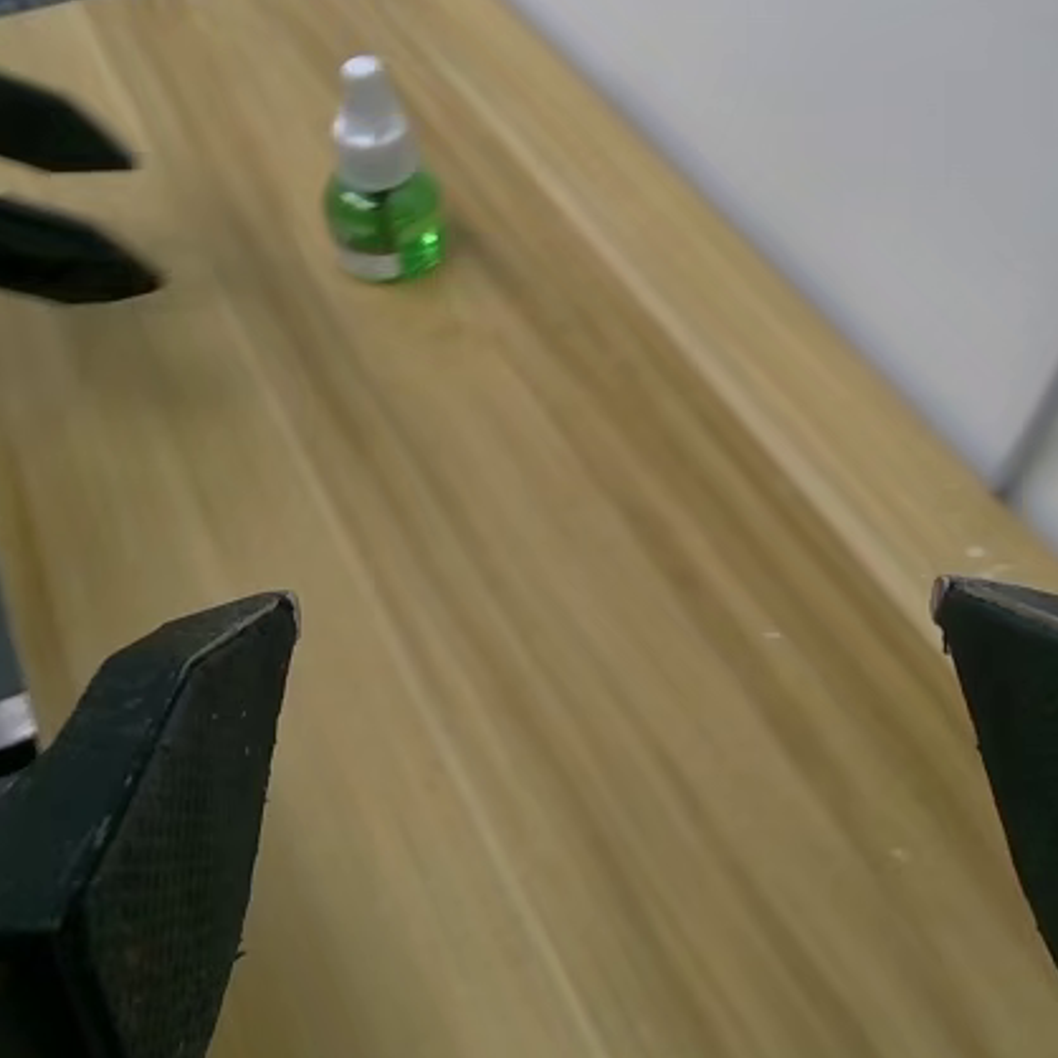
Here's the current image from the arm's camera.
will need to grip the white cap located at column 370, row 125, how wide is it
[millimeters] Around 26 mm, I'd say.
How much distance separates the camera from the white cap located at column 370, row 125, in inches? Roughly 13 in.
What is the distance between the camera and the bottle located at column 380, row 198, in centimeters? Roughly 36 cm from the viewpoint.
